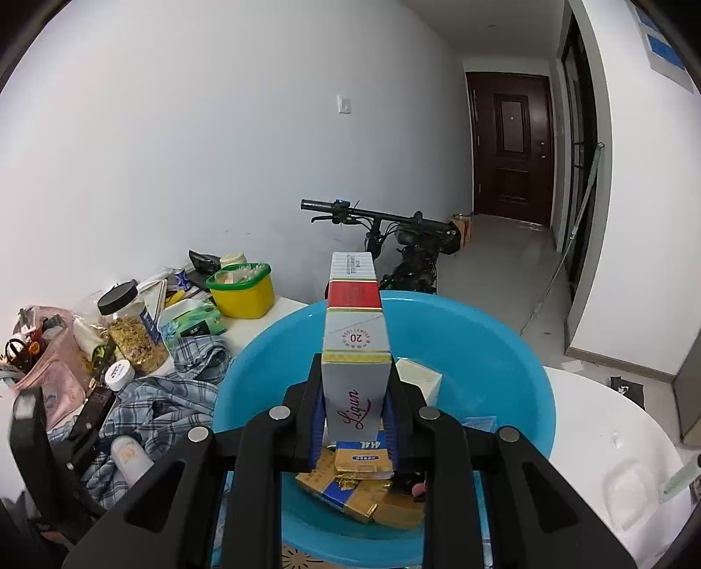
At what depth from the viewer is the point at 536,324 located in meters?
1.479

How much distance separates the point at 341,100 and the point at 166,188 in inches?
35.92

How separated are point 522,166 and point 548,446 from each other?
3967 mm

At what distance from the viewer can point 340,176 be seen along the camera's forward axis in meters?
1.207

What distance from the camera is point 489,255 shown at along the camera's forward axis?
2464mm

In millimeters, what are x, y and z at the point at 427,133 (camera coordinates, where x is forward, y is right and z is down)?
(1899, 655, -1335)

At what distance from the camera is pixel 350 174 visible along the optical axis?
1.267 meters

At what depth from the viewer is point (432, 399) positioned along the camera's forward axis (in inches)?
11.06

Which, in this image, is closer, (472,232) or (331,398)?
(331,398)

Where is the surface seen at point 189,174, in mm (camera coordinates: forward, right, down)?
(649, -480, -356)

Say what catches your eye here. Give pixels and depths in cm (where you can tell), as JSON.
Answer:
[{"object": "blue basin", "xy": [504, 350], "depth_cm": 27.3}, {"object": "tall white-and-red cigarette carton", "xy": [354, 346], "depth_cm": 8.7}, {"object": "cream box", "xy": [421, 379]}]

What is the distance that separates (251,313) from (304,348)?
0.225 meters

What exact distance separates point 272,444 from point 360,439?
0.195 ft

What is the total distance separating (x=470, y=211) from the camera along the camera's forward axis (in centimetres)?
350.8

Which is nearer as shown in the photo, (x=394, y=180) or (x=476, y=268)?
(x=394, y=180)

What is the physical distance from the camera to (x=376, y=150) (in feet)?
4.532

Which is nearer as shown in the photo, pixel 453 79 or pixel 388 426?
pixel 388 426

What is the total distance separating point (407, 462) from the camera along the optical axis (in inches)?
2.50
